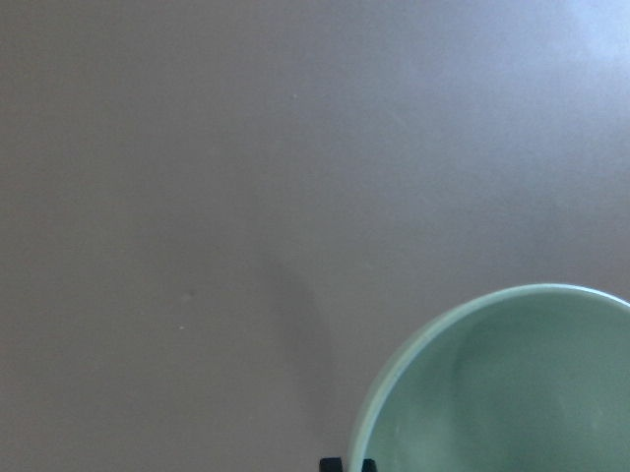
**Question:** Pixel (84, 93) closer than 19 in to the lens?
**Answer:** Yep.

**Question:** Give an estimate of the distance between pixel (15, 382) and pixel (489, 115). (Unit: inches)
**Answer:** Around 11.5 in.

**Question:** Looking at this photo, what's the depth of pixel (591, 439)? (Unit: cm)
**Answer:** 19.3 cm or so.

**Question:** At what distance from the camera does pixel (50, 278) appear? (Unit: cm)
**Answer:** Close to 19.2 cm.

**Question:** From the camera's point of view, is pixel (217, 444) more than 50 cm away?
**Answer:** Nope.

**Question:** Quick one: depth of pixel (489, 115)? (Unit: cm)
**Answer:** Its depth is about 29.3 cm.

